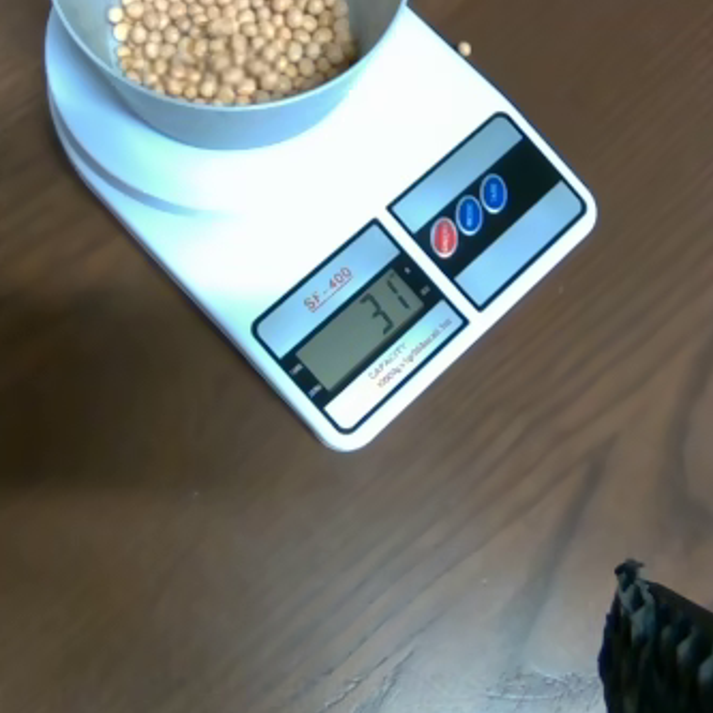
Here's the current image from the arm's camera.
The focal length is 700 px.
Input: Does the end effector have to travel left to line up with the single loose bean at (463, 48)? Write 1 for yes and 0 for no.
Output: 0
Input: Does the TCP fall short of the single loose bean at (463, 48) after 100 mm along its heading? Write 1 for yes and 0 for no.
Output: 1
